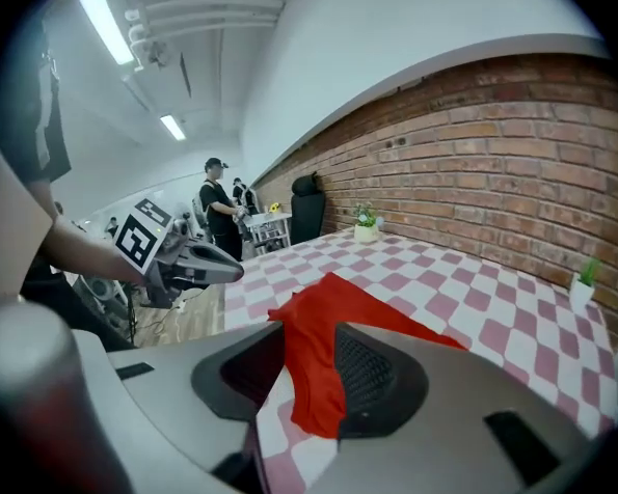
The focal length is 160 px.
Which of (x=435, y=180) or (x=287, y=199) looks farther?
(x=287, y=199)

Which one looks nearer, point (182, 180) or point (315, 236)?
point (315, 236)

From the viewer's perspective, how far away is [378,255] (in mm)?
577

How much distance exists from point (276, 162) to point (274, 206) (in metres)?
0.66

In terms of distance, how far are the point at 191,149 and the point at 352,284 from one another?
16.035 ft

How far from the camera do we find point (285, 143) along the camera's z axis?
1270mm

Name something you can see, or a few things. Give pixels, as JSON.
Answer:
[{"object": "person", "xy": [217, 209]}]

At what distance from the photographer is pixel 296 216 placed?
1.42m

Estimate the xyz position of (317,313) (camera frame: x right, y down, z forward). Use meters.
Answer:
(0.018, 0.151, 0.338)

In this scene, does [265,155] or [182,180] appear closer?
[265,155]

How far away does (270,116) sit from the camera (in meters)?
1.38

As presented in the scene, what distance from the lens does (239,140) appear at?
3.55 m

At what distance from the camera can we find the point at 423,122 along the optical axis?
435mm

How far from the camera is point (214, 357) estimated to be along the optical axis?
0.06 metres

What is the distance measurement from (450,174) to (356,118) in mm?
577

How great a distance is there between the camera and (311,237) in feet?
4.05

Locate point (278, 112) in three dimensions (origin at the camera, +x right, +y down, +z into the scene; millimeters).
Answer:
(-285, -1252, 1184)

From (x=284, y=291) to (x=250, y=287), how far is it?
0.416 ft
